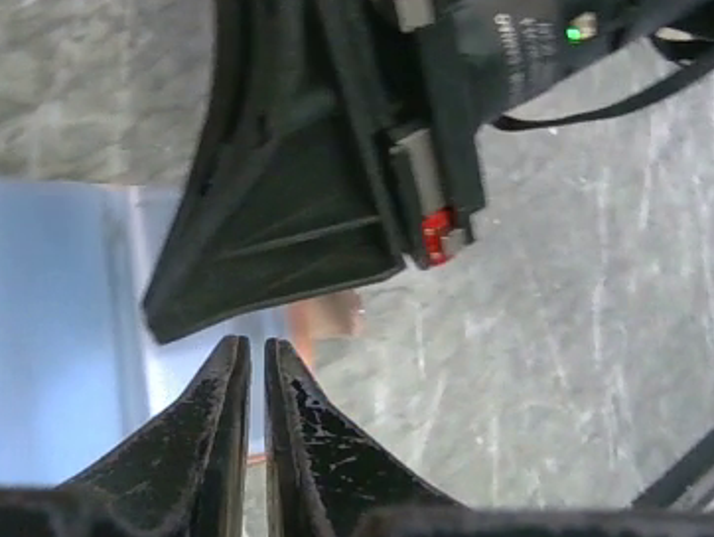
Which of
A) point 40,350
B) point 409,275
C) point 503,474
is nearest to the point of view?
point 40,350

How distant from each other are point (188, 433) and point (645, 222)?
1.471ft

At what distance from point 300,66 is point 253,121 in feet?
0.075

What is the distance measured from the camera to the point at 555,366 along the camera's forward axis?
1.379 feet

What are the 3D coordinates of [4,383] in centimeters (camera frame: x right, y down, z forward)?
(-10.4, 3.4, 21.8)

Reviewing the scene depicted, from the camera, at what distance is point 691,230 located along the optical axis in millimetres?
539

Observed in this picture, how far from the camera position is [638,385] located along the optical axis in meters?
0.472

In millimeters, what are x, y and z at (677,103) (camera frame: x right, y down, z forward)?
(215, -112, 549)

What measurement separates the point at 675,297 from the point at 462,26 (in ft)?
1.217

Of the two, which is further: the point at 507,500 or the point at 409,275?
the point at 507,500

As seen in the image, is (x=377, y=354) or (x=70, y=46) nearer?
(x=70, y=46)

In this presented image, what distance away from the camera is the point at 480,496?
0.369 metres

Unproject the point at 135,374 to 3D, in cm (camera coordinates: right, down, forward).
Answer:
(-7.3, 3.5, 24.9)

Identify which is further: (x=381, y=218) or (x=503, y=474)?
(x=503, y=474)

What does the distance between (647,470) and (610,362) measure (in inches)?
2.73

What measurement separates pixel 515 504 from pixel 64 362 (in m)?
0.242

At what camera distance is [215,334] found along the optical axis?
10.52 inches

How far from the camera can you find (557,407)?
0.417 meters

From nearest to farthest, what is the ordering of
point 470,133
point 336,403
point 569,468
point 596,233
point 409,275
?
point 470,133 < point 336,403 < point 409,275 < point 569,468 < point 596,233

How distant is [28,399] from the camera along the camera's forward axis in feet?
0.730

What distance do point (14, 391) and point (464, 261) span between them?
227mm

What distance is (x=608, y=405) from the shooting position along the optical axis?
449 mm

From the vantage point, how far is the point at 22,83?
0.802ft
